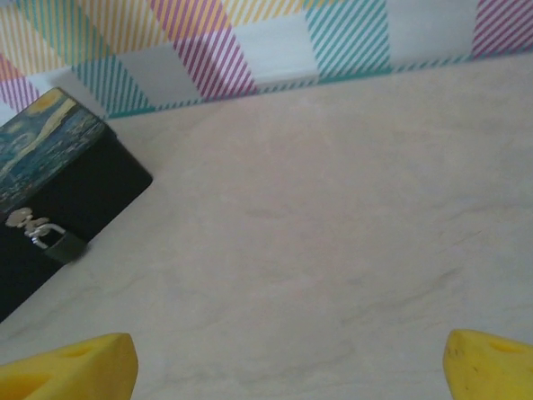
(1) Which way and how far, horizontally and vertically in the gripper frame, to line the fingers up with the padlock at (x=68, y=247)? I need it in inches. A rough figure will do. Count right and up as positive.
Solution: -9, -5
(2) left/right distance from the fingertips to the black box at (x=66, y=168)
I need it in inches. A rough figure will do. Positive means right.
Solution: -9
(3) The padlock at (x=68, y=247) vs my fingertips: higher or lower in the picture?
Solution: higher
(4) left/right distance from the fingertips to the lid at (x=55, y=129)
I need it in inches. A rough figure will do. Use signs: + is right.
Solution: -10
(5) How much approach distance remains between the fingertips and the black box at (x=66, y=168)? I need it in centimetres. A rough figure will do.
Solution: 26
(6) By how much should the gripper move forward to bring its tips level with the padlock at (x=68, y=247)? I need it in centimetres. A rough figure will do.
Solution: 25
